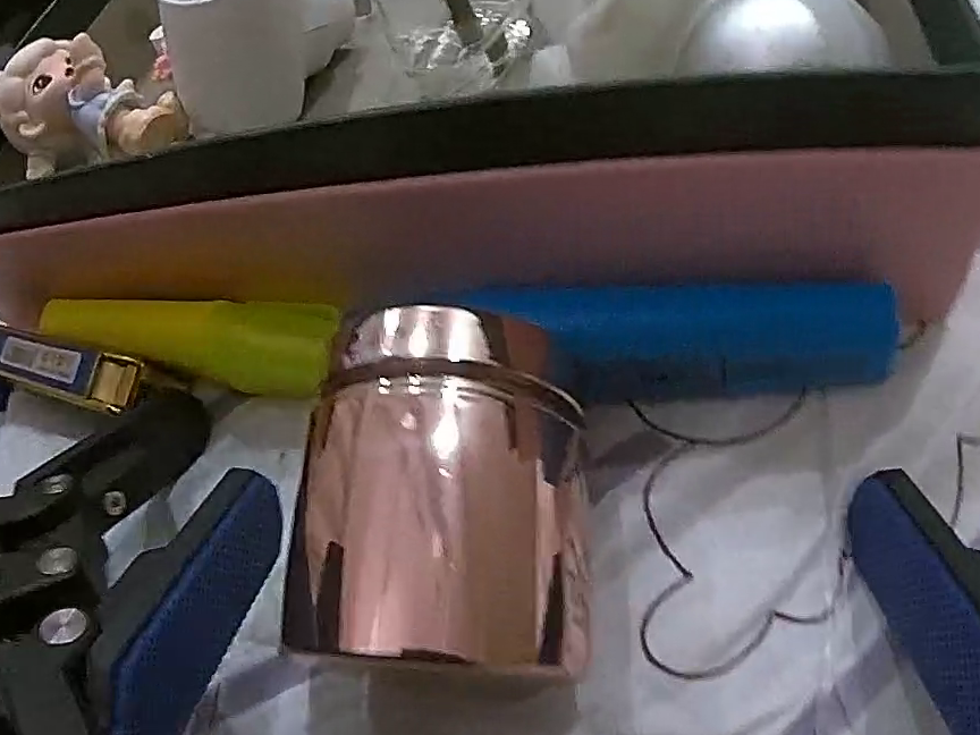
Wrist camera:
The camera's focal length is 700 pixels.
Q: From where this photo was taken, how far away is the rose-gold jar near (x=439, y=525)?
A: 3 inches
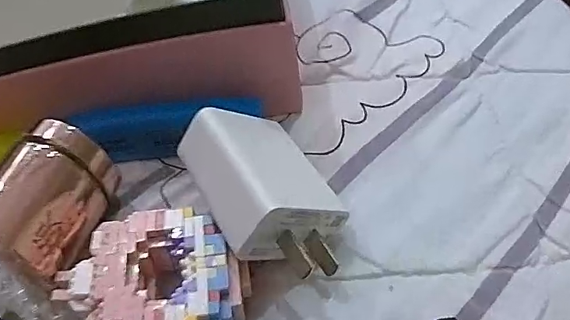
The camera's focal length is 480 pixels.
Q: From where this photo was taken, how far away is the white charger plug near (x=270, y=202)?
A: 5 inches
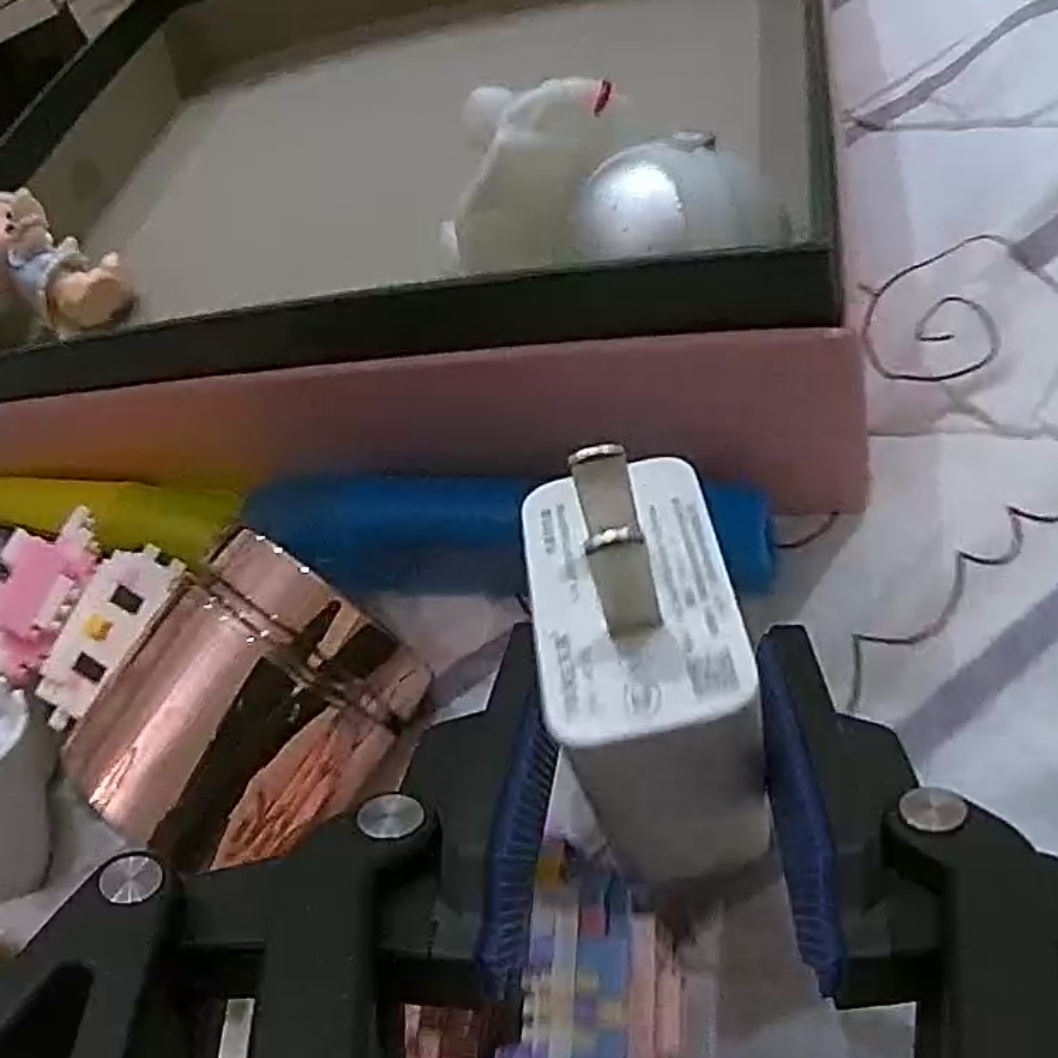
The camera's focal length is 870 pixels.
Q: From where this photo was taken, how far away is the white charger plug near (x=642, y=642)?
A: 4 inches
